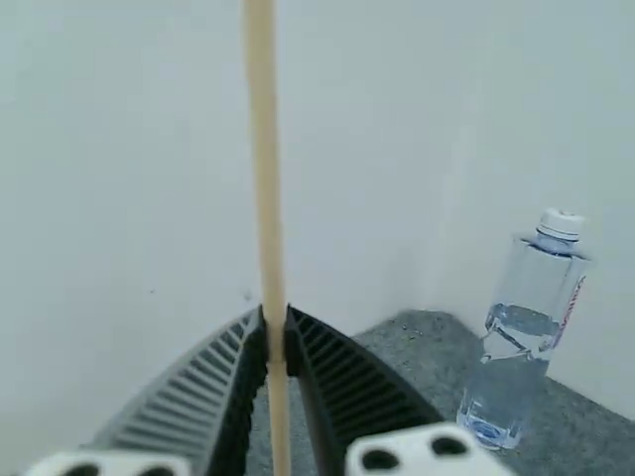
What distance is pixel column 361, row 151 from the camera at?
A) 94.7 cm B) 172.6 cm C) 28.5 cm D) 51.9 cm
D
Could you check if pixel column 200, row 318 is closer to the camera than 25 cm?
A) Yes B) No
B
Give the depth of pixel column 345, row 219 relative to the camera.
A) 54.8 cm B) 32.5 cm
A
Camera distance of pixel column 156, row 177?
A) 109.3 cm B) 36.4 cm C) 63.1 cm D) 189.2 cm
B
How do pixel column 18, row 39 and pixel column 87, row 162 compare, which is closer to the camera?
A) pixel column 18, row 39 B) pixel column 87, row 162
A
What's the straight distance from pixel column 18, row 39 over to pixel column 200, row 318?
A) 7.7 cm B) 14.8 cm C) 28.6 cm D) 55.1 cm
C
